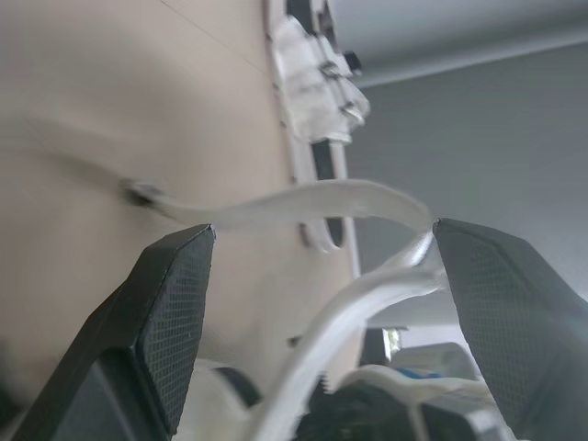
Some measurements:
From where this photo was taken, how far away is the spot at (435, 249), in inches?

approx. 3.8 in

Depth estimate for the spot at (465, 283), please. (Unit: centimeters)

approx. 8.2 cm

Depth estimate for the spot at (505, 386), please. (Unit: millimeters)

approx. 69 mm

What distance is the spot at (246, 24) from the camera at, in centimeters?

approx. 29.2 cm

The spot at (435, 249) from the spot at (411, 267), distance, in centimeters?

approx. 0.9 cm

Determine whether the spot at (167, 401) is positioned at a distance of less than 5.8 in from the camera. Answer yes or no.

yes

